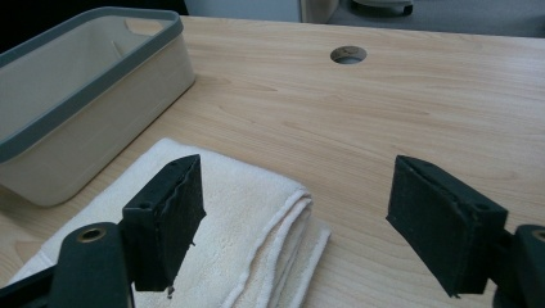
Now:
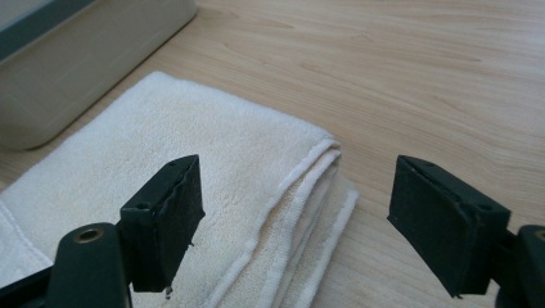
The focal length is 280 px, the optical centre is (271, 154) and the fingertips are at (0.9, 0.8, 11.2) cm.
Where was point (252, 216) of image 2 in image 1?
[244, 254]
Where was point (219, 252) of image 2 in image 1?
[219, 284]
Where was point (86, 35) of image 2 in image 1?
[107, 109]
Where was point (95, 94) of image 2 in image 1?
[111, 155]
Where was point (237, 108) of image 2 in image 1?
[230, 168]
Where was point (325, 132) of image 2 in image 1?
[298, 185]
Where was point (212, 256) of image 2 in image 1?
[214, 287]
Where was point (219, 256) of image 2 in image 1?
[219, 287]
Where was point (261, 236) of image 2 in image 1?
[251, 270]
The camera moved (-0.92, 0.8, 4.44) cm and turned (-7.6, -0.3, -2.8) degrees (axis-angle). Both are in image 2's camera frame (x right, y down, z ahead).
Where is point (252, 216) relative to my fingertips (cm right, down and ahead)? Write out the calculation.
In image 1: (244, 254)
Lens distortion: small
Corrected for the turn = (244, 254) rotated by (7.6, 0.3, 2.8) degrees = (243, 212)
Shift in x = 243 - 252 = -9 px, too small to triangulate
Depth: about 13.5 cm
Right of the camera = (x - centre x) * depth / focal length = (252 - 271) * 13.5 / 280 = -0.9 cm
Down from the camera = (y - centre y) * depth / focal length = (216 - 154) * 13.5 / 280 = 3.0 cm
Offset = (right, down, depth) - fingertips = (-0.9, 3.0, 13.5) - (0.9, 0.8, 11.2) = (-1.8, 2.2, 2.3) cm
Would closing now pinch that exact spot? no
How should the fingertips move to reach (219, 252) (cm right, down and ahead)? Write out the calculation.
In image 1: (219, 284)
Lens distortion: small, but there's too little parallax to triangulate reliably
Depth: about 13.0 cm
Right of the camera = (x - centre x) * depth / focal length = (219 - 271) * 13.0 / 280 = -2.4 cm
Down from the camera = (y - centre y) * depth / focal length = (252 - 154) * 13.0 / 280 = 4.5 cm
Offset = (right, down, depth) - fingertips = (-2.4, 4.5, 13.0) - (0.9, 0.8, 11.2) = (-3.3, 3.7, 1.8) cm
Would closing now pinch that exact spot? no
